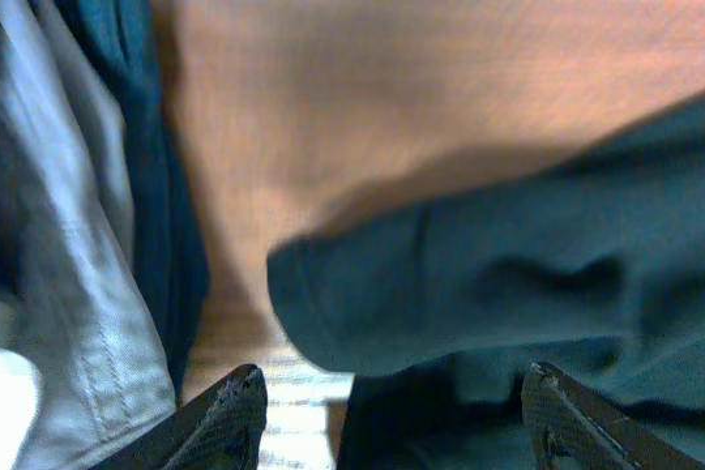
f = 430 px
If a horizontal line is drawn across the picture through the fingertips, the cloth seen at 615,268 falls above it.
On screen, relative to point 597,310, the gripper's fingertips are lower.
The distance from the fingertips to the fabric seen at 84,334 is 9.8 cm.
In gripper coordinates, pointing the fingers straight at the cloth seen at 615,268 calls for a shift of 10.4 cm right and 2.9 cm down.
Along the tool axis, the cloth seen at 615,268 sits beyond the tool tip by 10.1 cm.
